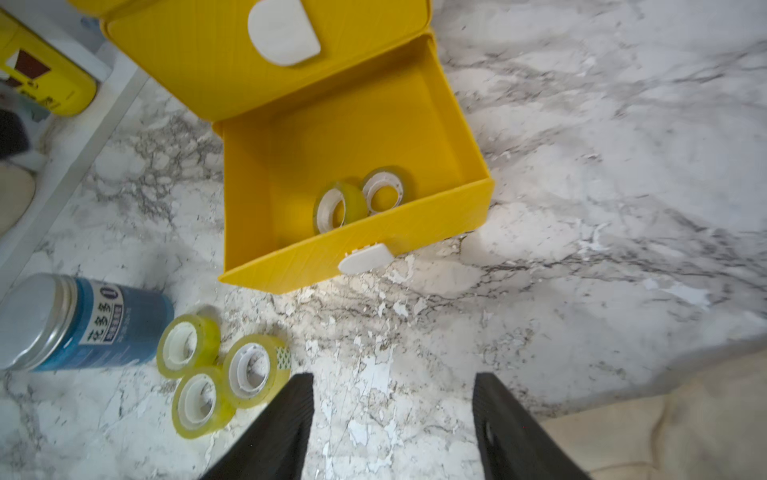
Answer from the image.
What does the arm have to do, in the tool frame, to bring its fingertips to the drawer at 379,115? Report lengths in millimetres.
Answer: The fingertips will meet the drawer at 379,115 after a gripper-frame move of 8 mm to the left, 70 mm up and 226 mm forward.
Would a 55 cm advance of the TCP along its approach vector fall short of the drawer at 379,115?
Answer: No
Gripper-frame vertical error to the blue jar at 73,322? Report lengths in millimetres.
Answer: For the arm to point straight at the blue jar at 73,322, its up/down shift in the gripper's own frame is 47 mm down.
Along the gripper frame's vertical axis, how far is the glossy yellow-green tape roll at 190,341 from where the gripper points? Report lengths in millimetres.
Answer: It's 98 mm down.
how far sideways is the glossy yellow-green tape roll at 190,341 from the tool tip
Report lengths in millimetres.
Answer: Close to 178 mm to the left.
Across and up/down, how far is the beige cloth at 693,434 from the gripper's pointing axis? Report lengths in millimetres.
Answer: It's 160 mm to the right and 60 mm down.
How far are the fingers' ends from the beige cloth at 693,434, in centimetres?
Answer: The gap is 17.2 cm.
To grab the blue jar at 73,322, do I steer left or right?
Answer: From what I can see, left.
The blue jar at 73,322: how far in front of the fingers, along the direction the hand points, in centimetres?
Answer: Close to 8.1 cm.
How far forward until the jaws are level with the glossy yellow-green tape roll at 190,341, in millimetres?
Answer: That'd be 115 mm.
